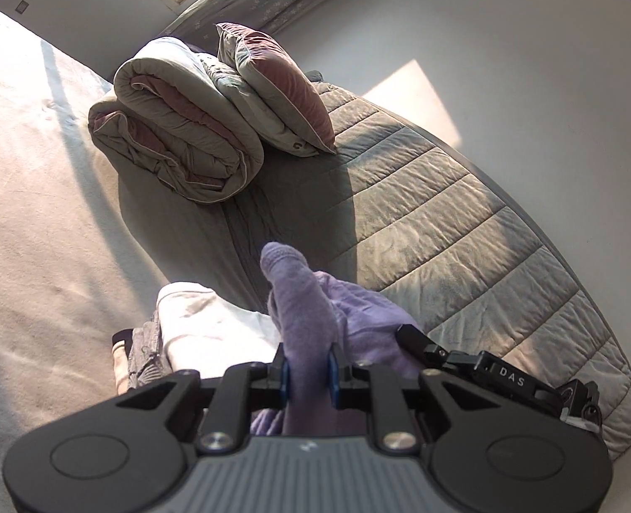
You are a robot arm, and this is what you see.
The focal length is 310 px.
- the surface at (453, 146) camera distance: 34.4in
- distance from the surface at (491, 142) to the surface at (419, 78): 17.8in
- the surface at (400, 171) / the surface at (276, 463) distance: 33.8in
